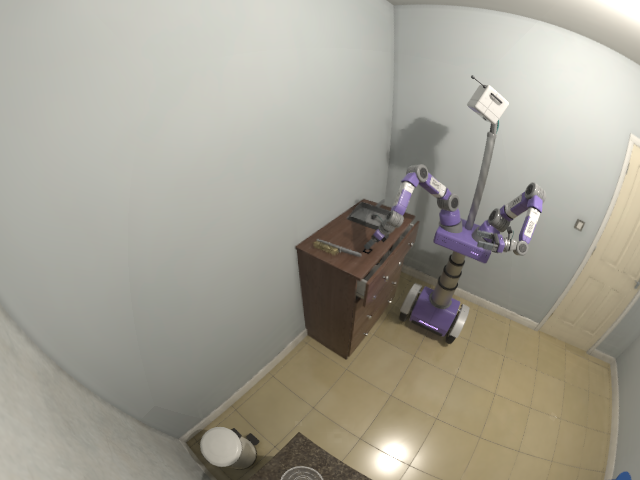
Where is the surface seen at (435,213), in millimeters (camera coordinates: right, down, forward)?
(1042, -239, 2032)

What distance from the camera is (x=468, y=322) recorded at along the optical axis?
194.8 centimetres

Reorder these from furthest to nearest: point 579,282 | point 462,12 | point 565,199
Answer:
point 579,282
point 565,199
point 462,12

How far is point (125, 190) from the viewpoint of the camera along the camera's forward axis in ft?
1.950

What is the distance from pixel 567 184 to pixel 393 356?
1949 mm

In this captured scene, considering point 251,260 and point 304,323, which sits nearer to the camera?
point 251,260

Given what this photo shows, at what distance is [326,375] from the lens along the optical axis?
65.55 inches

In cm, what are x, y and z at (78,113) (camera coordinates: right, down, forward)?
(-67.6, -35.4, 37.5)

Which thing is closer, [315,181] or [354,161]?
[315,181]

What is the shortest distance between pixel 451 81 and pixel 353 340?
80.72 inches

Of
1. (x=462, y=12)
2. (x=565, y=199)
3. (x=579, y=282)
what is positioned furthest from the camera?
(x=579, y=282)

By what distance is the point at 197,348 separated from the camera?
1.057 metres

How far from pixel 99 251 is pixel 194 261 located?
402 mm

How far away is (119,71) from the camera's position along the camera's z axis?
0.419m

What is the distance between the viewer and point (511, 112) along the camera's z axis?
1203 mm

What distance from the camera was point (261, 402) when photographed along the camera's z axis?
1.473 meters

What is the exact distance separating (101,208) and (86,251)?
5.97 inches

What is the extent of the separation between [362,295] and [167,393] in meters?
1.225

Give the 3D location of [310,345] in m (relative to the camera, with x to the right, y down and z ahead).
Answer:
(-0.078, 0.872, 1.894)

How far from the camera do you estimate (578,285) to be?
4.156 ft

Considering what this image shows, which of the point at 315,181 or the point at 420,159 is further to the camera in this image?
the point at 420,159

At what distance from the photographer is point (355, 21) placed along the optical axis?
1063 mm

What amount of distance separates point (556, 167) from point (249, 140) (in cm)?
203.3
